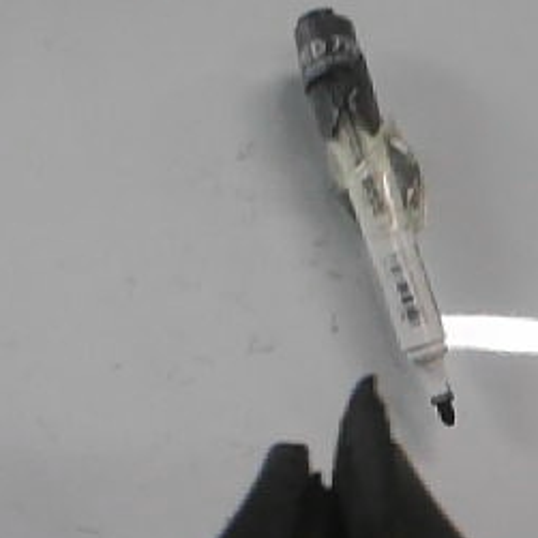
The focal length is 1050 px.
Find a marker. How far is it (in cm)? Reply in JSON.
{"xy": [374, 170], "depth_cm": 32.3}
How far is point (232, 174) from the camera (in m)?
0.349
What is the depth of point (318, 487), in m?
0.120
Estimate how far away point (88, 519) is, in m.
0.336
